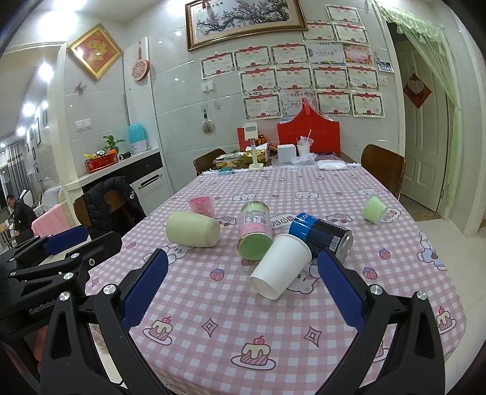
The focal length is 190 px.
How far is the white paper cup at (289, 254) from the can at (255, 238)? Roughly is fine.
8 cm.
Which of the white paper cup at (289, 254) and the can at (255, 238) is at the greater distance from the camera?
The can.
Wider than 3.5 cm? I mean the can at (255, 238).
Yes.
